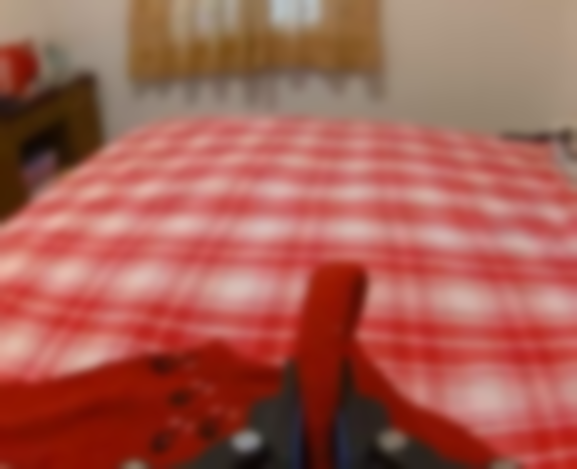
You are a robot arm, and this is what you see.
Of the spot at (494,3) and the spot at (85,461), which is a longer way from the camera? the spot at (494,3)
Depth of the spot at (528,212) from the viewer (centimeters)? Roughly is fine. 70 centimeters
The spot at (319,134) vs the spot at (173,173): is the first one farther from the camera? yes
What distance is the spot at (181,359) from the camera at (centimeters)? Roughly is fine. 42 centimeters
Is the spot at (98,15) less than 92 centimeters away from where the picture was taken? no
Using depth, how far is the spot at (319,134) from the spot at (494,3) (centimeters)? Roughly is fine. 143 centimeters
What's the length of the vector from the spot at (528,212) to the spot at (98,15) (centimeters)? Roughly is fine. 256 centimeters
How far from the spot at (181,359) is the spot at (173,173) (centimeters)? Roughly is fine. 60 centimeters
